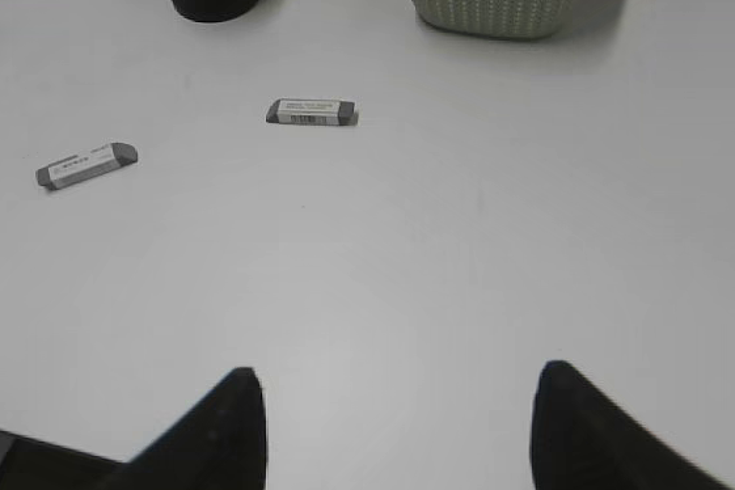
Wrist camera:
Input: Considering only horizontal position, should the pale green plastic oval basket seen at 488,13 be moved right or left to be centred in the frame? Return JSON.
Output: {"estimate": "left"}
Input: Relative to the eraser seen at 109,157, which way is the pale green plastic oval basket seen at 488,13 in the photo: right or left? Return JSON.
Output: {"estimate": "right"}
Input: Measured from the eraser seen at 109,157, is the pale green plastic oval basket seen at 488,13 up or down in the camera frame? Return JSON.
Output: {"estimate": "up"}
